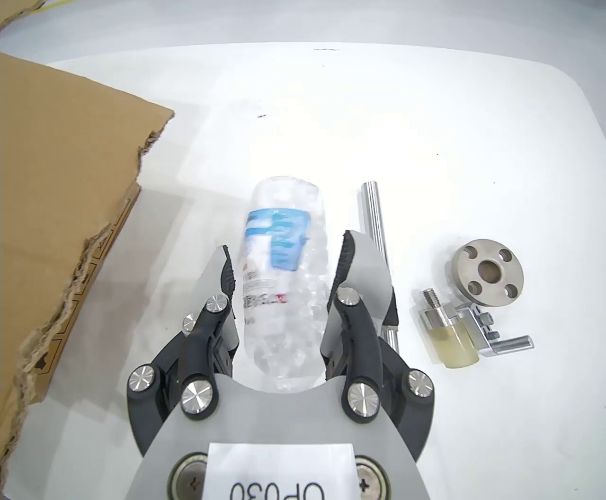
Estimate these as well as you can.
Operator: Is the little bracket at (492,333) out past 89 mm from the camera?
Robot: yep
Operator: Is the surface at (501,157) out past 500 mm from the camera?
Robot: nope
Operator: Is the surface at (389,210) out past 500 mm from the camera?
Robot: nope
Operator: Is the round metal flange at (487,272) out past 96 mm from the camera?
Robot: yep
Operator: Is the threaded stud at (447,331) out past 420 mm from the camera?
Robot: nope
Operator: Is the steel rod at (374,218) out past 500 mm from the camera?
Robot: nope
